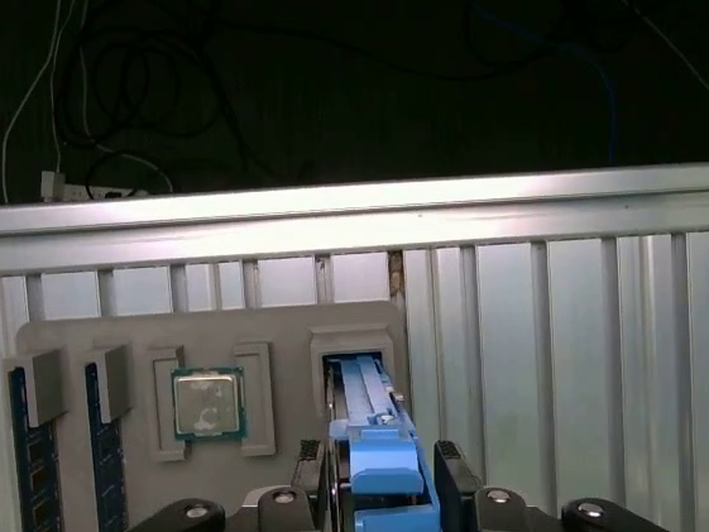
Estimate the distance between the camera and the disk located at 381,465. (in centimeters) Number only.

11.9

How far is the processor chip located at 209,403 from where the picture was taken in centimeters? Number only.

25.5

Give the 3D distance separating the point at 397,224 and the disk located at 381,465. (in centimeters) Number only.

17.3

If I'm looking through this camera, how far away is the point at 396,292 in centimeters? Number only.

28.0

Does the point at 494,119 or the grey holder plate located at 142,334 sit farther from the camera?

point at 494,119

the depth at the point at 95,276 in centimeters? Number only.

27.3

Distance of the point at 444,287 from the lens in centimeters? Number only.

27.7

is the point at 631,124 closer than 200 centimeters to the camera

yep

